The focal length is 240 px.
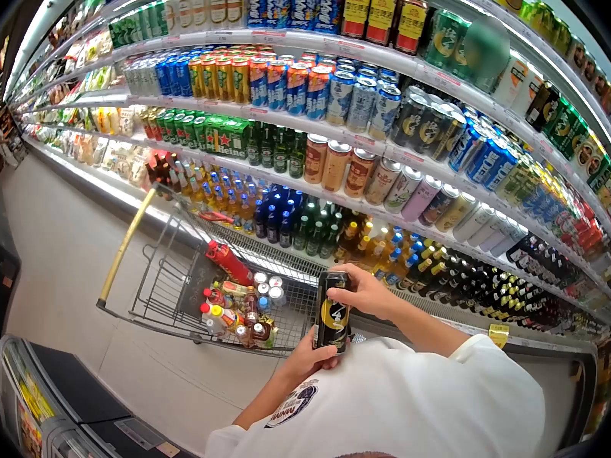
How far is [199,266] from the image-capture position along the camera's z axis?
88.7cm

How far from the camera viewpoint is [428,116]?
1.717ft

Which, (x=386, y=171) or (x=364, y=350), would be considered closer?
(x=364, y=350)

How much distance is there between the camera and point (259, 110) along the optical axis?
687 millimetres

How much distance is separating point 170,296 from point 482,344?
0.906 m

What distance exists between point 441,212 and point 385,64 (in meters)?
0.561

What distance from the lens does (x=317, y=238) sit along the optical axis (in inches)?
40.86

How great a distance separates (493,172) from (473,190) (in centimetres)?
9.4

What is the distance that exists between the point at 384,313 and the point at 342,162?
537 mm

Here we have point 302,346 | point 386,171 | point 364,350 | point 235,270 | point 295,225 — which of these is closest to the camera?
point 364,350

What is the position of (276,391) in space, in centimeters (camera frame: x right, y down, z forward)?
(-5.5, 31.3, 37.1)

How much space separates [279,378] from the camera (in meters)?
0.379

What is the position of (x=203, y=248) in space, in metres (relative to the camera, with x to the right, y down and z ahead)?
(-0.420, 0.079, 0.898)

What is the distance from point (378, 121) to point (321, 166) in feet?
0.964

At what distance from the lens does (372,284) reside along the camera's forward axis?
414 millimetres

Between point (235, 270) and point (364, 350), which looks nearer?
point (364, 350)

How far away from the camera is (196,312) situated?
0.824 m

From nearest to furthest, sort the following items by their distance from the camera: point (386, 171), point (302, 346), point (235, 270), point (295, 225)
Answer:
point (302, 346)
point (386, 171)
point (235, 270)
point (295, 225)

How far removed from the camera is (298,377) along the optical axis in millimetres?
377

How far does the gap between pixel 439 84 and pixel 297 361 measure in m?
0.681

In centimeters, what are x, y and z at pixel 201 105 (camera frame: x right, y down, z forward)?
(-37.8, -45.2, 70.9)

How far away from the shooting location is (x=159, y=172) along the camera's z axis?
1.055 meters
